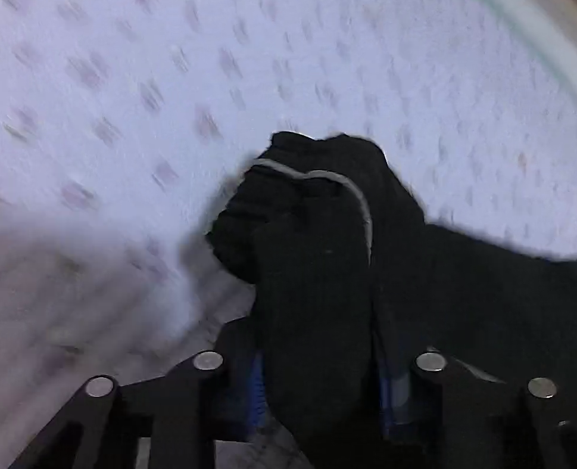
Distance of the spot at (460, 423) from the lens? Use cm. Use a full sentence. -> In this image, the depth of the spot at (460, 423) is roughly 6 centimetres.
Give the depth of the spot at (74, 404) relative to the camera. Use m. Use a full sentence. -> The range from the camera to the spot at (74, 404) is 0.07 metres.
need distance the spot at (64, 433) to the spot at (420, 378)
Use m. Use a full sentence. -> The straight-line distance between the spot at (64, 433) and the spot at (420, 378) is 0.08 metres.
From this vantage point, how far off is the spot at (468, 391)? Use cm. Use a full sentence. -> Along the camera's viewing axis, the spot at (468, 391) is 7 centimetres out.
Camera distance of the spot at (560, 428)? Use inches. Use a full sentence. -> The distance from the camera to the spot at (560, 428) is 2 inches.
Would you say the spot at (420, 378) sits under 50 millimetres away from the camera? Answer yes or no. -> No
